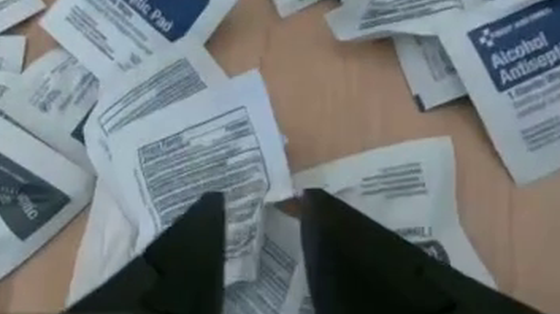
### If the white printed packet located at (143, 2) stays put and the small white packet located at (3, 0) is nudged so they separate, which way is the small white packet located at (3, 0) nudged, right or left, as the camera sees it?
left

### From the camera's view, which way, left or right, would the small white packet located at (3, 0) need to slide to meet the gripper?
right

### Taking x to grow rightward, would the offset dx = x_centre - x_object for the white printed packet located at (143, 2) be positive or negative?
positive

